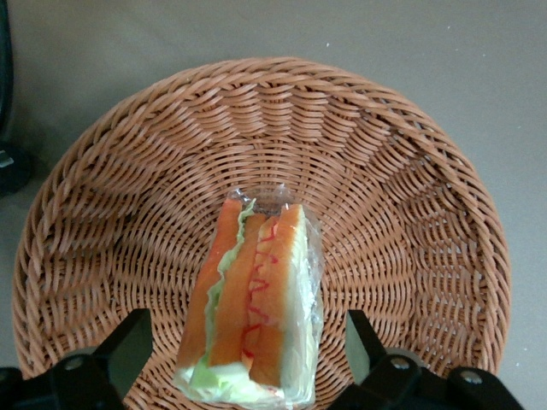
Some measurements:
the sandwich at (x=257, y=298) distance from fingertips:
2.9cm
